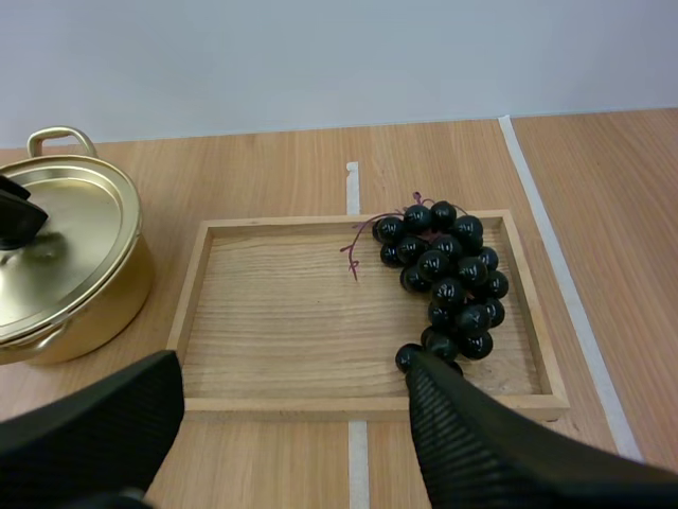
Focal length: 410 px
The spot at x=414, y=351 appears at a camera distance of 267 mm.
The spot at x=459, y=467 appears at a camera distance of 79 mm.
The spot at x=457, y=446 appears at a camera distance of 80 mm.
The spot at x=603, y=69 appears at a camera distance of 394 mm.
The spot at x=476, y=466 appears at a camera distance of 71 mm.
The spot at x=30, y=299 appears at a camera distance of 260 mm.
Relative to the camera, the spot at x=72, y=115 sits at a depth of 439 mm.
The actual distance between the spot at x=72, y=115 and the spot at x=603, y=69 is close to 545 mm.
